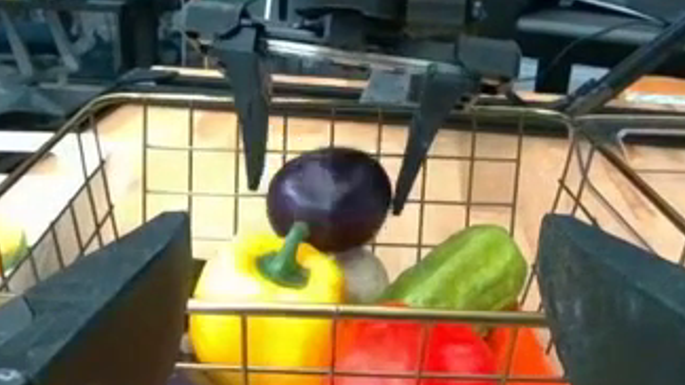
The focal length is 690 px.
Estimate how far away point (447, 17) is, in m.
0.35
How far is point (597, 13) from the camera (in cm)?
119.8
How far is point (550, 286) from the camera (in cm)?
10.2
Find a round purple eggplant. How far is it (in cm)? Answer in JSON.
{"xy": [330, 195], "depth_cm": 34.9}
